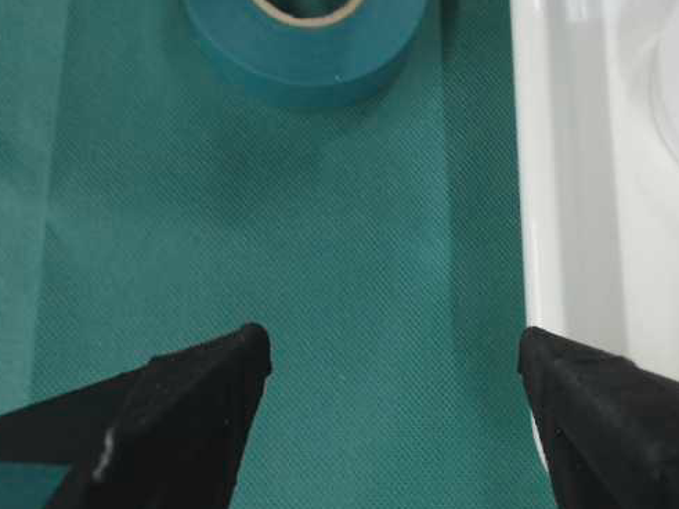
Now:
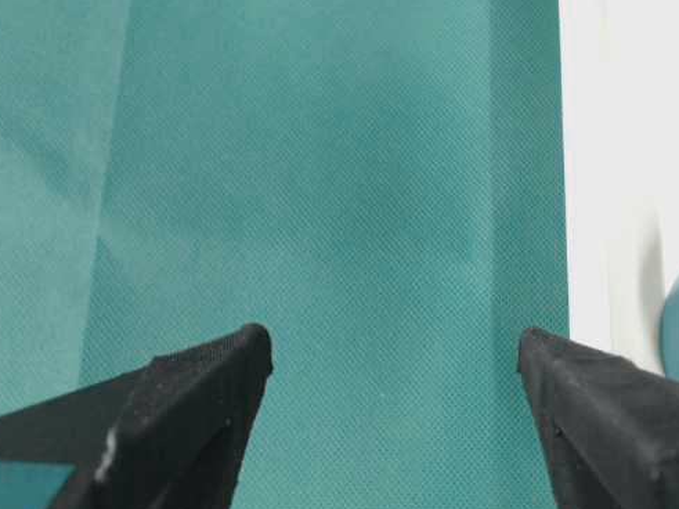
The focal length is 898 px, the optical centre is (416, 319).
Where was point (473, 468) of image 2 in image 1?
[434, 447]
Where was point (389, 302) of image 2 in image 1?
[346, 283]
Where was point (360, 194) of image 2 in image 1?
[314, 173]
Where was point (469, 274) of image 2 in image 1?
[427, 253]
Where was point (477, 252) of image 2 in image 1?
[434, 230]
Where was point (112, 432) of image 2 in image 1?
on the gripper
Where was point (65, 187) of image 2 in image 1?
[10, 173]
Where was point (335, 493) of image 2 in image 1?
[297, 476]
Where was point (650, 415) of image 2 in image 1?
on the gripper
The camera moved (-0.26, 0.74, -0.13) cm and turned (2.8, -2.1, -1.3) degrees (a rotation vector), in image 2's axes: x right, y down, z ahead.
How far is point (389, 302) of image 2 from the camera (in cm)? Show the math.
Match in image 1: (346, 283)
Lens distortion: small
With the camera's turn undone = (346, 283) rotated by (-2.8, 2.1, 1.3) degrees = (379, 326)
Shift in y = 326 - 302 = 24 px
Pixels from centre = 326 - 319 = 7 px
Depth = (focal length * move down - pixels from centre * move ahead) / shift = (898 * 0.74 - 7 * (-0.13)) / 24 = (664.52 - (-0.91)) / 24 = 665.43 / 24 = 27.7 cm
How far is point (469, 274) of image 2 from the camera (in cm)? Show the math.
Match in image 1: (427, 253)
Lens distortion: small
With the camera's turn undone = (427, 253) rotated by (-2.8, 2.1, 1.3) degrees = (461, 298)
Shift in y = 298 - 274 = 24 px
Pixels from centre = 298 - 319 = -21 px
Depth = (focal length * move down - pixels from centre * move ahead) / shift = (898 * 0.74 - (-21) * (-0.13)) / 24 = (664.52 - 2.73) / 24 = 661.79 / 24 = 27.6 cm
